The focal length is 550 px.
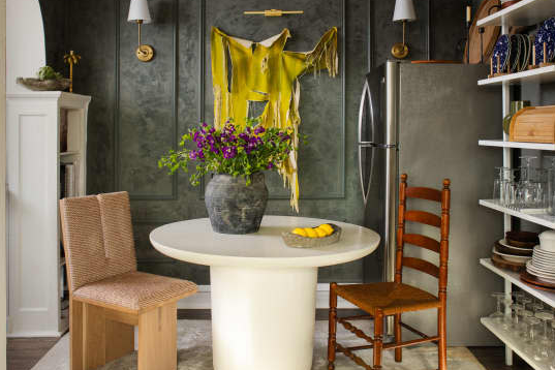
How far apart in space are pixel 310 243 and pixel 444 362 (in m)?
0.96

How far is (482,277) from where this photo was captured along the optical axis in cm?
327

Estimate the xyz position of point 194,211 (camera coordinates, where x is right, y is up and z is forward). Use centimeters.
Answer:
(-64, -20, 429)

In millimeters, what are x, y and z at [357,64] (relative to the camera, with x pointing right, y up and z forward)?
(619, 936, 4175)

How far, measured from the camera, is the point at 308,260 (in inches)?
88.5

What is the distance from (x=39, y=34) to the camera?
3.81 metres

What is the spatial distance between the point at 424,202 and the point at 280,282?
122 cm

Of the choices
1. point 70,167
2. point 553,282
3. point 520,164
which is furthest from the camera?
point 70,167

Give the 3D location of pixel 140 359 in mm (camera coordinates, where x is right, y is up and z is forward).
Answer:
(-667, -844, 2736)

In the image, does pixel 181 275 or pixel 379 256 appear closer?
pixel 379 256

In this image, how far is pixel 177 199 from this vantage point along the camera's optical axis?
4.28 metres

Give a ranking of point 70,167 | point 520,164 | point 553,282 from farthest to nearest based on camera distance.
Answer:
1. point 70,167
2. point 520,164
3. point 553,282

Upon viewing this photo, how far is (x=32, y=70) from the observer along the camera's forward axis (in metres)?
3.82

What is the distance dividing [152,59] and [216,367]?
8.00 feet

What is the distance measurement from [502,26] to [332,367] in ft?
6.75

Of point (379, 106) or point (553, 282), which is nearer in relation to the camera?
point (553, 282)

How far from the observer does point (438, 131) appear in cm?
325

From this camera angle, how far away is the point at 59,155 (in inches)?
140

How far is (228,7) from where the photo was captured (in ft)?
13.7

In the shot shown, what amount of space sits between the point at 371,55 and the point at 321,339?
2.14 metres

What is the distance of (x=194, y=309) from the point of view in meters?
4.12

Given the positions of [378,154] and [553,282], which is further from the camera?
[378,154]

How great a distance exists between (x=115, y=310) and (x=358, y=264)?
2096 millimetres
